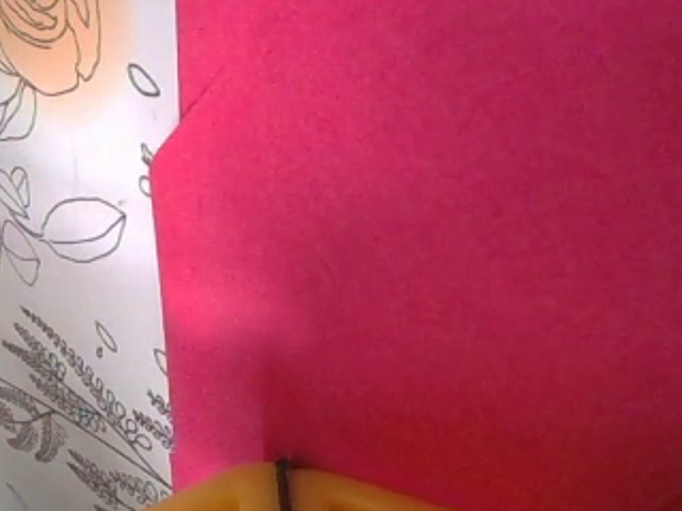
How far does the camera sit from the surface at (208, 193)? Use a full sentence.
The surface at (208, 193) has a depth from the camera of 82 mm.

what depth is the surface at (458, 182) at
Use a full sentence.
The surface at (458, 182) lies at roughly 65 mm from the camera.

What is the direct line distance between the surface at (208, 193) and the surface at (338, 24)? Use a full sentence.
The estimated distance from the surface at (338, 24) to the surface at (208, 193) is 25 mm.

Check the photo: how much farther is the surface at (95, 400) than the surface at (338, 24)? Use a full sentence.
From the camera, the surface at (95, 400) is more distant than the surface at (338, 24) by 55 mm.

Which is nearer to the camera, would you say: the surface at (120, 362) or the surface at (274, 122)? Use a full sentence.
For the surface at (120, 362) versus the surface at (274, 122), closer to the camera is the surface at (274, 122).

